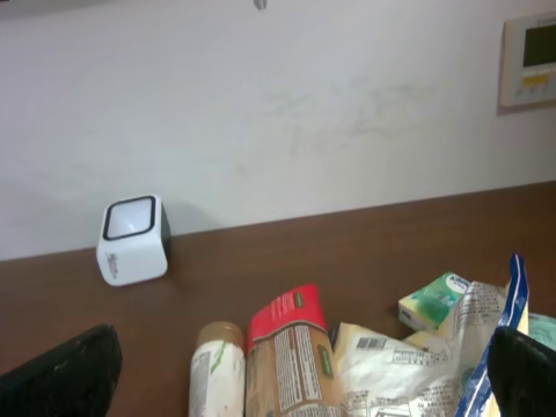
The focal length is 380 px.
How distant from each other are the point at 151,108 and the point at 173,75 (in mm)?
62

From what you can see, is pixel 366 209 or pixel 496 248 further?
pixel 366 209

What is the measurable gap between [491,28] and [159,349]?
1.994 ft

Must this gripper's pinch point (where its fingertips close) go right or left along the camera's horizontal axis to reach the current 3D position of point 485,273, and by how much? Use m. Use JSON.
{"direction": "right", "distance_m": 0.242}

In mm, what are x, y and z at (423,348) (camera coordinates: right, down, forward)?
(123, 117, 308)

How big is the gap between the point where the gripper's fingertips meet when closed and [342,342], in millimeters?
267

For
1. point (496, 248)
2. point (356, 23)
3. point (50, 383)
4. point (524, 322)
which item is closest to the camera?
point (50, 383)

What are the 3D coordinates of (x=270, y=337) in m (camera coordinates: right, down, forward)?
(-0.006, 0.113, 0.329)

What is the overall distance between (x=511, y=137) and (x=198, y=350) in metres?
0.56

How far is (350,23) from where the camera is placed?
523mm

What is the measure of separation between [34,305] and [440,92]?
67.0 centimetres

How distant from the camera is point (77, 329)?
18.89 inches

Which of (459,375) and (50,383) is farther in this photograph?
(459,375)

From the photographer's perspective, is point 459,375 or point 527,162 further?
point 527,162

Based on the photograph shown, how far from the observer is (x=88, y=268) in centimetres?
62.3

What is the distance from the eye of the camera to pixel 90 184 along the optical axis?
2.121 feet

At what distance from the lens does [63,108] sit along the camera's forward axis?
1.948ft

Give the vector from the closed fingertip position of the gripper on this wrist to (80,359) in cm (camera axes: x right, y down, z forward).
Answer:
(-4.8, -0.2, -1.3)

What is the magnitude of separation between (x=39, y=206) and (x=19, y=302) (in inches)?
7.02

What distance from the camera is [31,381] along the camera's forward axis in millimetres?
69

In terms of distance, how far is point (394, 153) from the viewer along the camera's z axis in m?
0.60

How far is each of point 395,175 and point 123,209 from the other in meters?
0.44

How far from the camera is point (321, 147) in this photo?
0.60 metres

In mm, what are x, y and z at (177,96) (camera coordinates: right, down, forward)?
(-151, -170, 579)

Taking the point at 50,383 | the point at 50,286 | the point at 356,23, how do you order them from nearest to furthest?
the point at 50,383
the point at 356,23
the point at 50,286

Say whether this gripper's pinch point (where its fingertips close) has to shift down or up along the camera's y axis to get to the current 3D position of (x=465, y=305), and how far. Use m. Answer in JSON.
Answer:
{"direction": "down", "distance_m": 0.038}

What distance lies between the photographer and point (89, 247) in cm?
69.2
